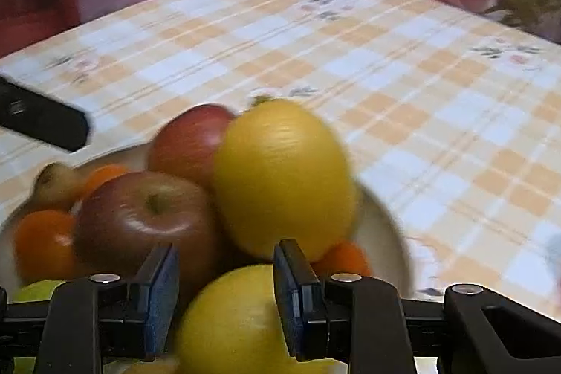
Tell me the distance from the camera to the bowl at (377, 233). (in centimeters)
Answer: approx. 25.2 cm
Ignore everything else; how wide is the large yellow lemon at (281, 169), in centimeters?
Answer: approx. 5.2 cm
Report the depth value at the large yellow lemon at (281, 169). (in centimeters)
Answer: approx. 19.4 cm
